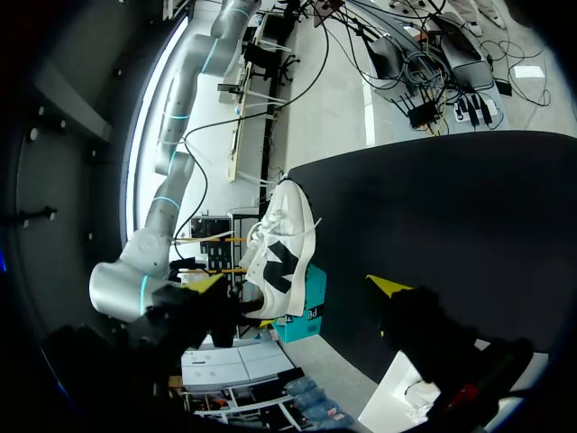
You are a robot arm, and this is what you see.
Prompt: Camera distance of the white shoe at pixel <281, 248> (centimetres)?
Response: approximately 32.8 centimetres

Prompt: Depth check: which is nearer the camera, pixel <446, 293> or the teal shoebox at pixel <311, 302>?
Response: pixel <446, 293>

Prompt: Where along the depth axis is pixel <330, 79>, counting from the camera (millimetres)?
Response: approximately 1800 millimetres

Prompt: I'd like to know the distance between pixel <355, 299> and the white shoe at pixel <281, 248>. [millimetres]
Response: approximately 348 millimetres

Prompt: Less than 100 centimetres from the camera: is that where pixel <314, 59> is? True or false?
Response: false

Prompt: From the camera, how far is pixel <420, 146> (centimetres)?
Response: approximately 33.9 centimetres

